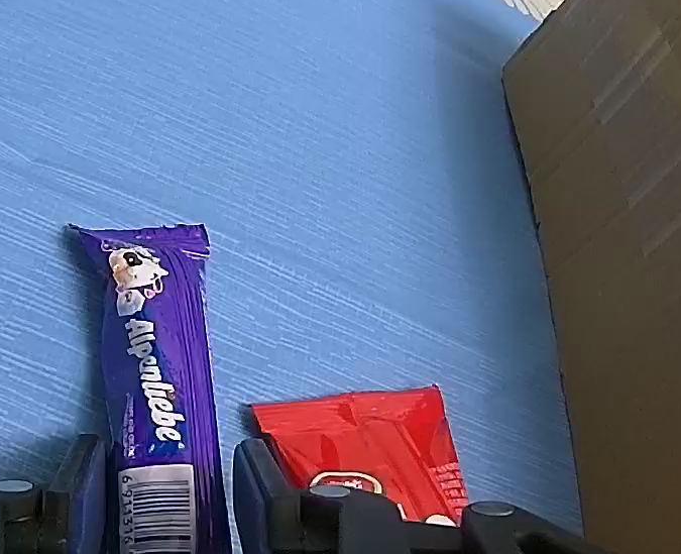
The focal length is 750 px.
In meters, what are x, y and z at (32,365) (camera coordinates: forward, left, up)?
(0.169, 0.074, -0.022)

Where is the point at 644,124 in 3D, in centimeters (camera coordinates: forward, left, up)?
(29.0, -12.9, 6.1)

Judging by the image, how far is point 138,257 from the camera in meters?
0.17

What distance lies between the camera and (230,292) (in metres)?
0.22

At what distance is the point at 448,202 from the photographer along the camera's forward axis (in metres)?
0.31

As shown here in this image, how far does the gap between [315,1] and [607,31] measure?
0.478 feet

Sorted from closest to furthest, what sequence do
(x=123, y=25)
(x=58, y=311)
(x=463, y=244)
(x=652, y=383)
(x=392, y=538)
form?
(x=392, y=538)
(x=58, y=311)
(x=652, y=383)
(x=123, y=25)
(x=463, y=244)

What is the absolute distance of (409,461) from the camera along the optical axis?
20.5 cm

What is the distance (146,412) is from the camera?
14.5cm

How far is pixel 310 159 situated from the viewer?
275mm

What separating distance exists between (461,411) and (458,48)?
0.24 m

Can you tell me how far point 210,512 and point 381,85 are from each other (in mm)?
243

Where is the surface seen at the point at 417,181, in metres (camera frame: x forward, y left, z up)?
(0.306, -0.032, 0.039)

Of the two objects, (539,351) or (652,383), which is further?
(539,351)

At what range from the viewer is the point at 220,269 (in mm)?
220

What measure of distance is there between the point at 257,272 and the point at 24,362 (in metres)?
0.08

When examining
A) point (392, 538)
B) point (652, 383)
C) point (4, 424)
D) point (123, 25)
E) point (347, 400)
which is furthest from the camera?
point (123, 25)

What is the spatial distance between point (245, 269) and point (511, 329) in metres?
0.11

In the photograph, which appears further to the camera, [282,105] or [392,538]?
[282,105]

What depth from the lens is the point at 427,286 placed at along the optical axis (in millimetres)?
269

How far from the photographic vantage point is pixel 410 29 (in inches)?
15.39

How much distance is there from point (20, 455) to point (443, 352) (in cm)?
14.5

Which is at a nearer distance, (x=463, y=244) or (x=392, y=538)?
(x=392, y=538)
